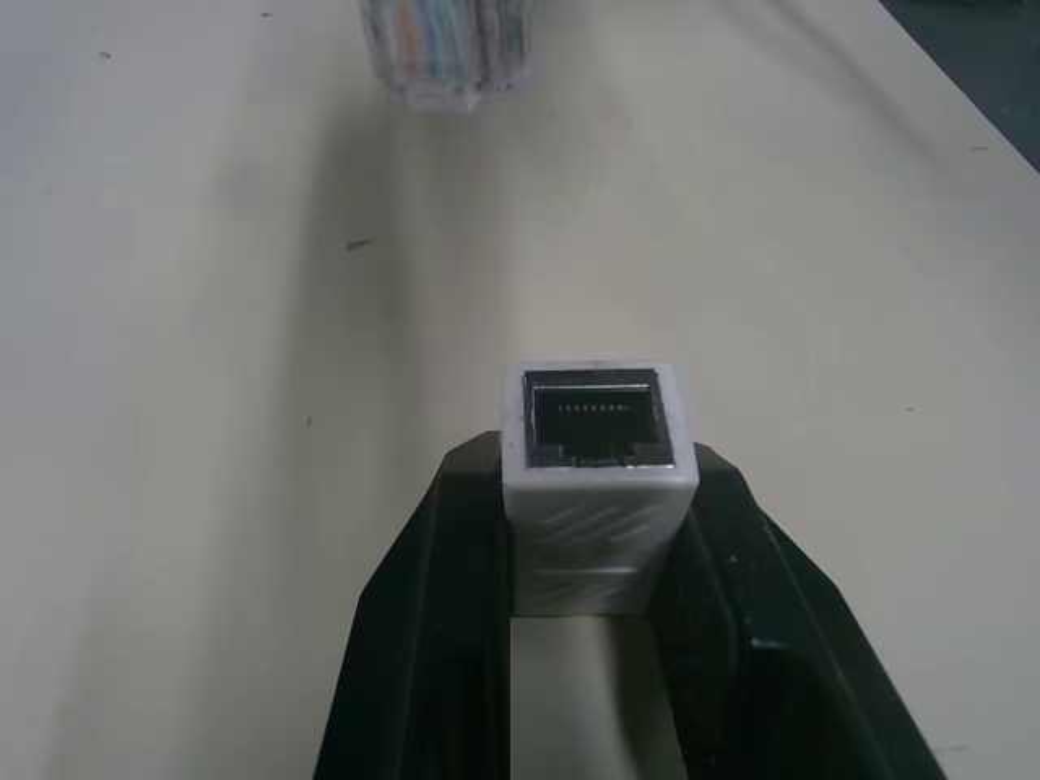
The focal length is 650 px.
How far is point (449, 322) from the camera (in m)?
0.128
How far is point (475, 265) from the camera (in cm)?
13.9
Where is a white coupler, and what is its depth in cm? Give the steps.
Position in the image: (597, 473)
Edges: (502, 488), (696, 488)
Size in the image = 696 - 502 = 194 px
Real size ≈ 2.1 cm
Depth = focal length * real size / size in the image = 650 * 2.1 / 194 = 7.0 cm
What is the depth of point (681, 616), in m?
0.071
